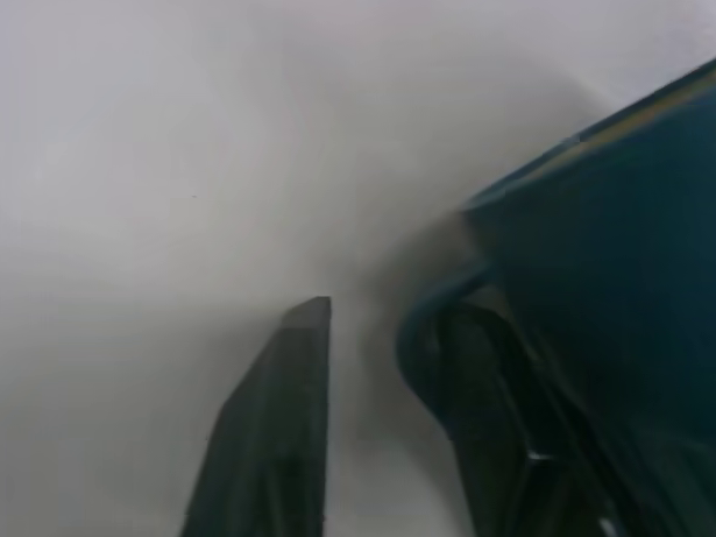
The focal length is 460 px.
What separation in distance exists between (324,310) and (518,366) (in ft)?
0.107

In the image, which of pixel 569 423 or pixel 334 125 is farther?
pixel 334 125

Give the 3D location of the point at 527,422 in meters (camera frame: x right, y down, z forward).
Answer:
(0.023, 0.021, 0.061)

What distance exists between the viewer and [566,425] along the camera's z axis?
61mm

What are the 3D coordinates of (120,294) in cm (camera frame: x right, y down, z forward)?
(-4.9, 0.5, 9.4)

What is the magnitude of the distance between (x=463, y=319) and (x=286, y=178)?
0.155ft

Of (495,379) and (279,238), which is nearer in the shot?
(495,379)

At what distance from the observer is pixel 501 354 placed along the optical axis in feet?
0.231

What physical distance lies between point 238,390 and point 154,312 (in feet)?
0.123

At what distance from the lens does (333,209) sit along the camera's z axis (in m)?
0.099

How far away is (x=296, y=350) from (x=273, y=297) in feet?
0.094

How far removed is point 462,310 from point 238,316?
0.047 meters

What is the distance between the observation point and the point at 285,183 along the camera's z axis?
0.098m

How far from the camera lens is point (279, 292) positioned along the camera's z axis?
0.098 metres

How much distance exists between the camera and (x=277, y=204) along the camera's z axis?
98 millimetres

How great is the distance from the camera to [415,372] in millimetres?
88

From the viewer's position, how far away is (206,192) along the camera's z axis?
96mm

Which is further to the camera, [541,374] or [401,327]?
[401,327]

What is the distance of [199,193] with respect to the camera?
96 millimetres

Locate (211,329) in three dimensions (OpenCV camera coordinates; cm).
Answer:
(-3.1, 1.3, 9.6)
